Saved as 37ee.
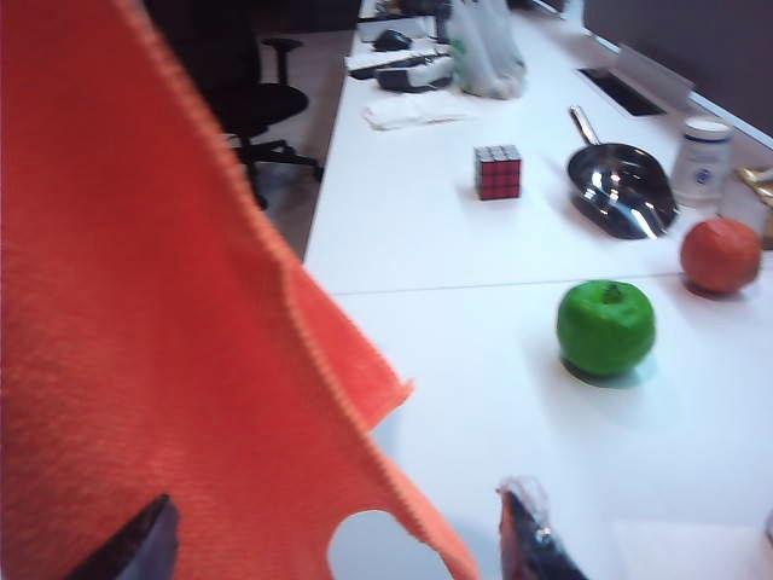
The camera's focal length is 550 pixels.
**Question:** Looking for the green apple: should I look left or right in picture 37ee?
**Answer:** right

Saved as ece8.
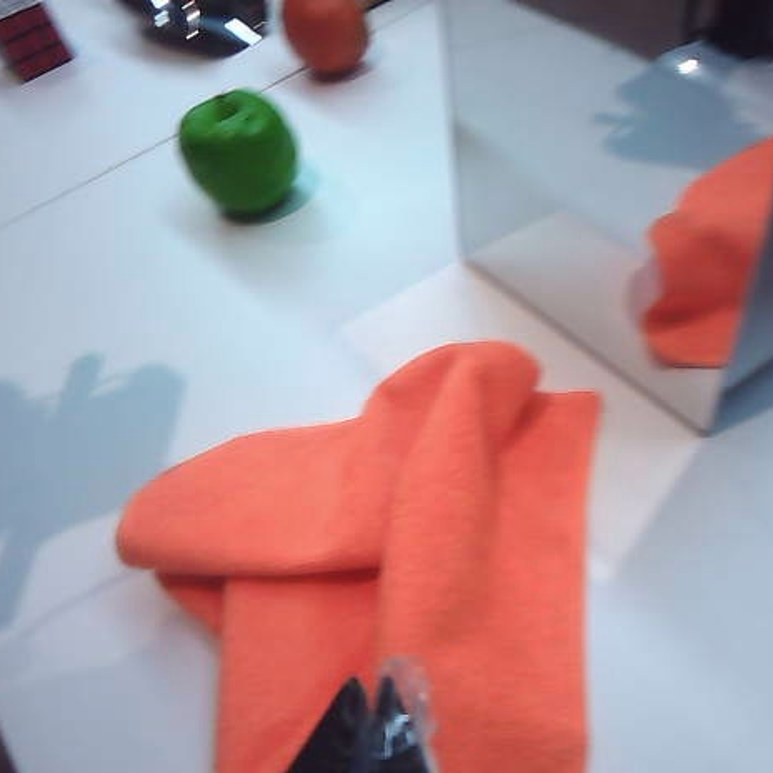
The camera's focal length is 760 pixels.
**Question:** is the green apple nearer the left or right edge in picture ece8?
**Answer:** left

